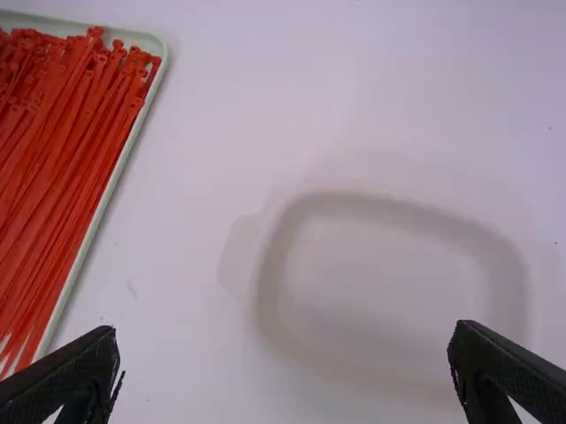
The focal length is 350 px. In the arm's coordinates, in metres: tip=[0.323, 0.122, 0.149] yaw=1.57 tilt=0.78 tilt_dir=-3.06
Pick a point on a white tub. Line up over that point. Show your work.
White tub: pixel (388, 292)
Spot straight below the gripper: (306, 336)
Gap right in the image ≈ 0.065 m
Gap up in the image ≈ 0.032 m
Image right, in the arm's axes = (cos(yaw), sin(yaw)) = (cos(1.57), sin(1.57)) = (0.001, 1.000)
Image up, in the arm's axes = (-sin(yaw), cos(yaw)) = (-1.000, 0.001)
Move = gap right · image right + gap up · image up = 0.065 · (0.001, 1.000) + 0.032 · (-1.000, 0.001) = (-0.032, 0.065) m
New position = tip + move = (0.323, 0.122) + (-0.032, 0.065) = (0.291, 0.187) m
Distance to move = √((-0.032)² + 0.065²) = 0.072 m
Lined up to begin with (within 0.02 m)? 0.072 ≥ 0.02, so no
